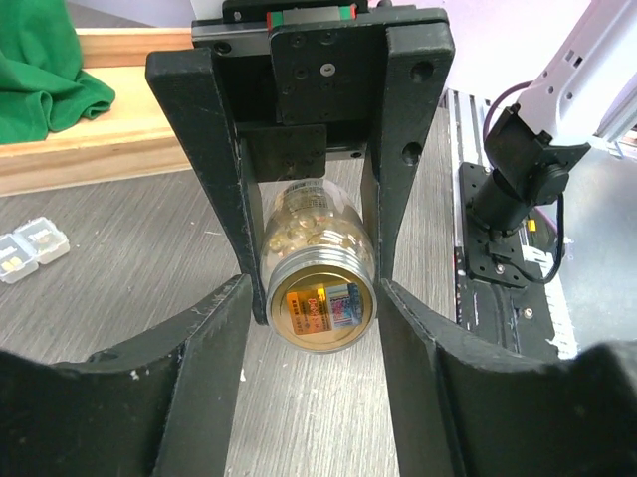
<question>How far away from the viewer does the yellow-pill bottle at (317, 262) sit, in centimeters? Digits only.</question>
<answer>13.5</answer>
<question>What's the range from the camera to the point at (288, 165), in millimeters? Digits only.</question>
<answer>197</answer>
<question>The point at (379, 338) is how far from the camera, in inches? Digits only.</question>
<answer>14.5</answer>
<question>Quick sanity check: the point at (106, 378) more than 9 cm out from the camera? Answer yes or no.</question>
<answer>No</answer>
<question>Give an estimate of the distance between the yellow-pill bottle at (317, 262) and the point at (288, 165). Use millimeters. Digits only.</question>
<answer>78</answer>
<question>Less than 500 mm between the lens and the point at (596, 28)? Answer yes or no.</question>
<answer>Yes</answer>
